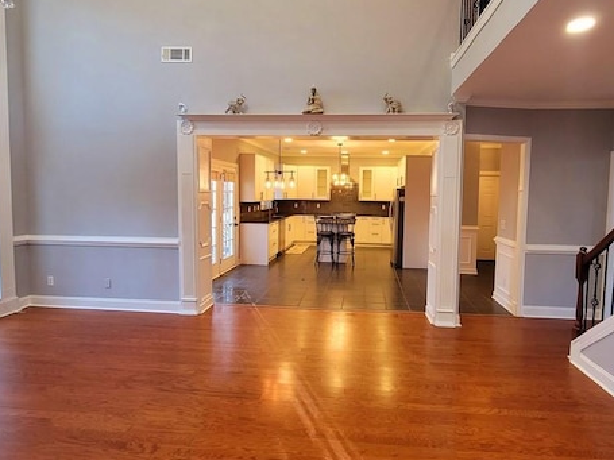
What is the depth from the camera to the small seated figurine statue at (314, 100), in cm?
415.2
